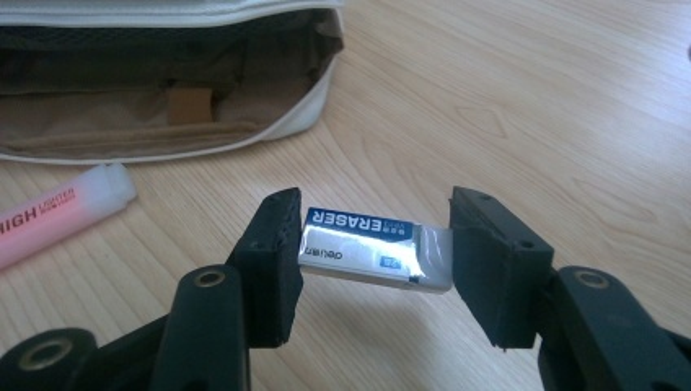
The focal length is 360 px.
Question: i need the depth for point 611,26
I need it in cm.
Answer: 21.6 cm

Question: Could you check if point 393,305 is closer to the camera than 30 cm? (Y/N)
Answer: Y

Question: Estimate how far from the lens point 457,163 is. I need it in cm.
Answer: 17.5 cm

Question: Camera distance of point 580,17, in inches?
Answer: 8.7 in

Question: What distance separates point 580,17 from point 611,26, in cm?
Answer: 1.9 cm

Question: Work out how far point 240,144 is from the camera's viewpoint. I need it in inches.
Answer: 6.8 in

